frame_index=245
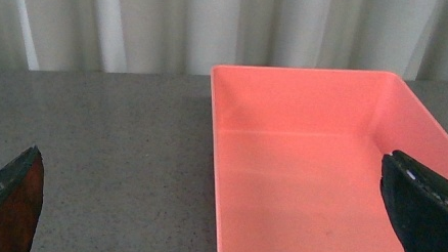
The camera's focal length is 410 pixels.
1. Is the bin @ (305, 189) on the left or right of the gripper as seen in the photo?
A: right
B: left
A
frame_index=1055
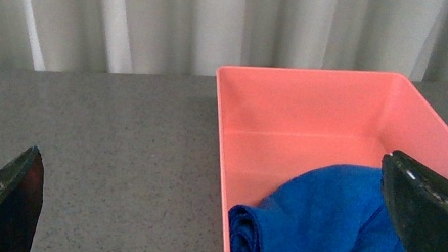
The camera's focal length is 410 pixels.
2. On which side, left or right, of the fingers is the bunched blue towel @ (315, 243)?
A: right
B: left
A
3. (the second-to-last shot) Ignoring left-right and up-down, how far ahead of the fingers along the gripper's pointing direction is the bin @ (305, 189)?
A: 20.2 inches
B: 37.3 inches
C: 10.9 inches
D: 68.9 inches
C
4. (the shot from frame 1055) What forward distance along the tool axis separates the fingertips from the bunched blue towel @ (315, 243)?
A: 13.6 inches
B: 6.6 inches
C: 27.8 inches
B
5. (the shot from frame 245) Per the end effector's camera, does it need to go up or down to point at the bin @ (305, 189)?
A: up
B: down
B
